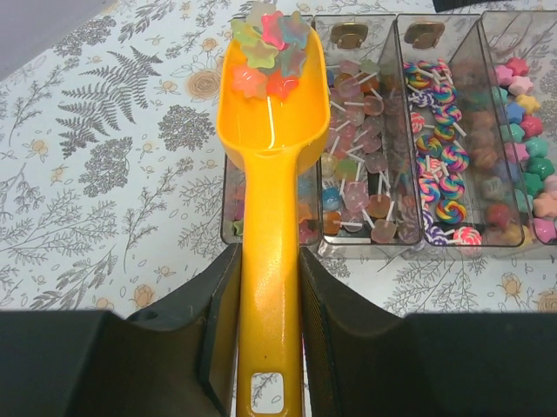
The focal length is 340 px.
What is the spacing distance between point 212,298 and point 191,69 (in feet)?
1.204

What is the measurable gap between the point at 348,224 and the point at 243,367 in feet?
0.733

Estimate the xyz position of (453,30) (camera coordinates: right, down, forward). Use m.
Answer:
(0.184, -0.183, 0.341)

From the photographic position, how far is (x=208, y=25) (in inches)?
16.33

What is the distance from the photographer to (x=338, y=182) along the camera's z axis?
0.335m

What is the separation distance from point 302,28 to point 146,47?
28.0cm

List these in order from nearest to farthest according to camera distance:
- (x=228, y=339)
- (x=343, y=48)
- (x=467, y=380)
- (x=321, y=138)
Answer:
(x=467, y=380) → (x=228, y=339) → (x=321, y=138) → (x=343, y=48)

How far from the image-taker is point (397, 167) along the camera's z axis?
0.319m

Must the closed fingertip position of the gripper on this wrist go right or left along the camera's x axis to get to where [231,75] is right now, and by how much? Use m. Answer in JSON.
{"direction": "left", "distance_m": 0.023}

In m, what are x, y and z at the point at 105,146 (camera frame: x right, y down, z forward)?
(-0.178, -0.070, 0.365)

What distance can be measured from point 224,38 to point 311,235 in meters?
0.264

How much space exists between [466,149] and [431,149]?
0.034m

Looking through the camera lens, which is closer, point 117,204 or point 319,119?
point 319,119

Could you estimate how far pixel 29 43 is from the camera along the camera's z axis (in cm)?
41.5

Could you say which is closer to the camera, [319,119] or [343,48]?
[319,119]

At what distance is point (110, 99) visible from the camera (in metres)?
0.385

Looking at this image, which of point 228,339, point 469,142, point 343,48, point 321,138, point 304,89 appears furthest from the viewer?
point 343,48

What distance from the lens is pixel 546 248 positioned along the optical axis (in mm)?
274

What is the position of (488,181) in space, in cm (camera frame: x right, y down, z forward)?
(20.0, -2.8, 31.1)

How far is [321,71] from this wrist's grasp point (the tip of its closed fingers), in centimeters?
11.3

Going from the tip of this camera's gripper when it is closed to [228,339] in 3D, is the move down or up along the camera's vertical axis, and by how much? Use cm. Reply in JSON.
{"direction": "down", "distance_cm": 2.2}

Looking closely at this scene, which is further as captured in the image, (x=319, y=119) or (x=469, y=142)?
(x=469, y=142)

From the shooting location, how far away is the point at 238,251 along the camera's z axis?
13.4 centimetres

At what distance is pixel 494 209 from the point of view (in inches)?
12.11

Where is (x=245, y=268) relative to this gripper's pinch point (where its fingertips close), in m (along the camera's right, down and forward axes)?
(-0.008, 0.003, -0.021)

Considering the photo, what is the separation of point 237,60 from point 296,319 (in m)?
0.165

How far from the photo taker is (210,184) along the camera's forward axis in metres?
0.347
